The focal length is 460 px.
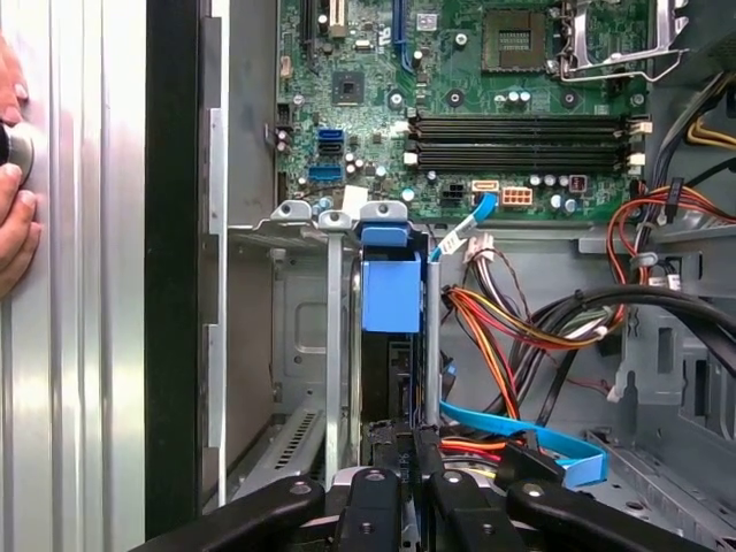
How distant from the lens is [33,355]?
13.36 inches

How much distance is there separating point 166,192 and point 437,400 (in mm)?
127

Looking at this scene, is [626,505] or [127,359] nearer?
[626,505]

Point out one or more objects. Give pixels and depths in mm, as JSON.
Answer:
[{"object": "disk", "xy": [390, 293], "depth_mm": 169}, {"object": "drive cage", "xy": [305, 345], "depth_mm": 329}, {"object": "motherboard", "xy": [460, 104], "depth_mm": 303}]

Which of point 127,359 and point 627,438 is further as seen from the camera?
point 127,359

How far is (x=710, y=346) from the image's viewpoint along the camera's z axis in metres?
0.208

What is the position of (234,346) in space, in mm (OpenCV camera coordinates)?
(-71, 34, 240)

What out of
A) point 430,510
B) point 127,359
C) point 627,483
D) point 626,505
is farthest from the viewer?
point 127,359

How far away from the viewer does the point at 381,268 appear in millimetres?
168

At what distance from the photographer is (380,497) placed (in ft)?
0.322

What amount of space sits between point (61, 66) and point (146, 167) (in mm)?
263

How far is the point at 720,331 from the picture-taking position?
0.681 feet

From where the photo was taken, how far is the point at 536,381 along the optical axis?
318 millimetres

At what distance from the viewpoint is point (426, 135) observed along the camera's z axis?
0.298 meters

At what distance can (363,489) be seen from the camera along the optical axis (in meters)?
0.102

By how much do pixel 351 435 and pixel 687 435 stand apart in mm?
203

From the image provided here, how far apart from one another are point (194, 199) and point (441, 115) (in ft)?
0.649

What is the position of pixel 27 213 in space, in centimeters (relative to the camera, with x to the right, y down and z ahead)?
(-24.9, -5.0, 32.8)
